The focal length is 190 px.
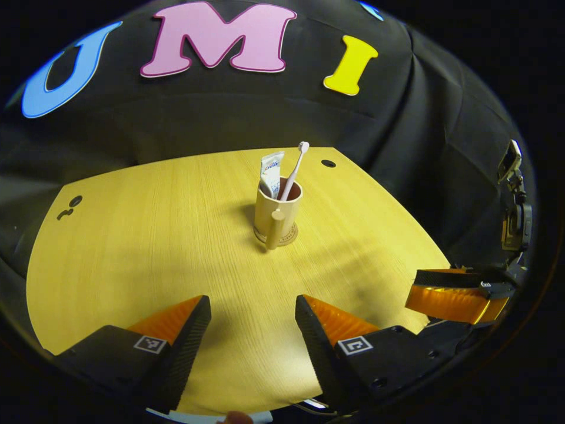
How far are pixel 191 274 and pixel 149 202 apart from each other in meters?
0.23

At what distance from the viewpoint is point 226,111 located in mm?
428

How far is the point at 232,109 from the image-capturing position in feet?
1.42

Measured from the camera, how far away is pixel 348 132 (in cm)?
68.3

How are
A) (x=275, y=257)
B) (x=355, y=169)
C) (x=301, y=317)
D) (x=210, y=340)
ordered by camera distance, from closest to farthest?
1. (x=301, y=317)
2. (x=210, y=340)
3. (x=275, y=257)
4. (x=355, y=169)

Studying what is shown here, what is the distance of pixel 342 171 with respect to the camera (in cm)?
63.2

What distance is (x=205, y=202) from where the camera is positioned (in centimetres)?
39.2

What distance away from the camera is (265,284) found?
0.28 meters

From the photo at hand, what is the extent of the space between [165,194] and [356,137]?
2.500 ft

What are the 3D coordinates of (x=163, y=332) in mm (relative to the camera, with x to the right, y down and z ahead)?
(-62, 76, 68)

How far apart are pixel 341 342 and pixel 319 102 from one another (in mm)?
657

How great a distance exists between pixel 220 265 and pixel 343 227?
28.1 centimetres

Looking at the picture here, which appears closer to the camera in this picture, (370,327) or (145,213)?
(370,327)

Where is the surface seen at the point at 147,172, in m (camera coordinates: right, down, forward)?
(-0.386, -0.137, 0.435)

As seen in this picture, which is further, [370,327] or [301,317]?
[301,317]

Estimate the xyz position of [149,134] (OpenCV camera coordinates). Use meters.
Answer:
(-0.350, -0.246, 0.377)

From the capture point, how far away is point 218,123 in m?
0.45

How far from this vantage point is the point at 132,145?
0.37 m

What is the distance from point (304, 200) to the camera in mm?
463

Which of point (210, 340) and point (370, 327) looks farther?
point (210, 340)

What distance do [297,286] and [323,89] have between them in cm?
61.5

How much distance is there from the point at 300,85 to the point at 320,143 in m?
0.30

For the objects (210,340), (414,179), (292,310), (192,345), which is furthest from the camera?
(414,179)
